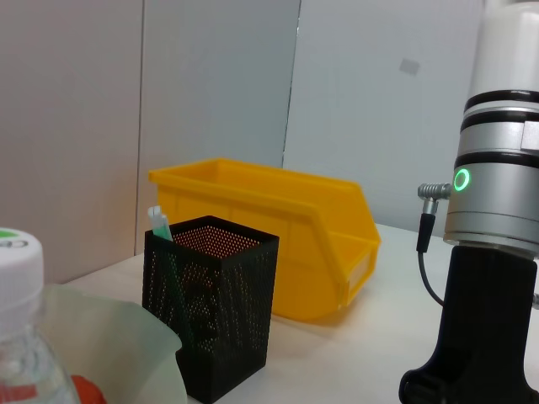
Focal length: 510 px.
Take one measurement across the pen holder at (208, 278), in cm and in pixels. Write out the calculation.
True span: about 9.7 cm
Edge pixels: (142, 304), (270, 315)
Span in the image = sqrt((270 - 142)^2 + (315 - 304)^2) = 128 px
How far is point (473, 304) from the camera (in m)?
0.28
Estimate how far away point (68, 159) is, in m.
0.51
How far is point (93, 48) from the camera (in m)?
0.51
